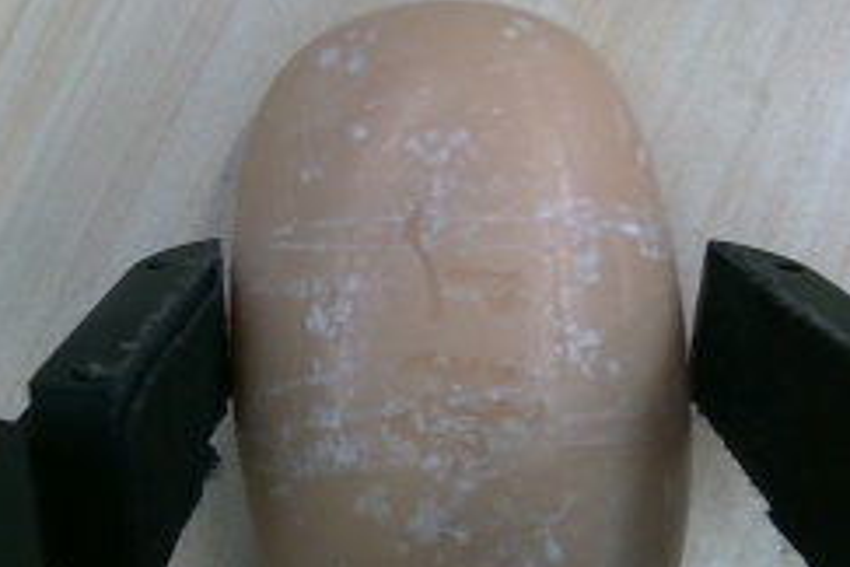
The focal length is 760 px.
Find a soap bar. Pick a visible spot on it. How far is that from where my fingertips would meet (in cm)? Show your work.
Where the fingertips would meet: at (460, 295), depth ≈ 11.4 cm
Soap bar: at (456, 334), depth ≈ 7.6 cm
Forward = object depth - fingertip depth = 7.6 - 11.4 = -3.8 cm
Right of the fingertips ≈ -0.3 cm
Down from the fingertips ≈ 0.1 cm
Distance = √(forward² + right² + down²) = √((-3.8)² + (-0.3)² + 0.1²) = 3.8 cm
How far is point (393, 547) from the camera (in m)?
0.074
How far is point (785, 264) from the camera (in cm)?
8.8
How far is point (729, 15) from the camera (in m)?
0.121
